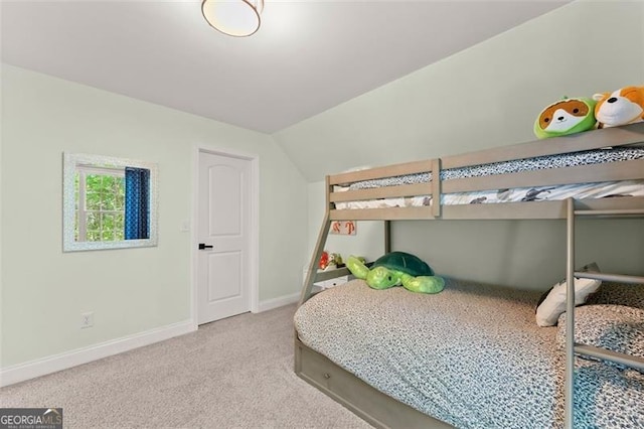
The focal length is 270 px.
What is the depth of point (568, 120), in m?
1.198
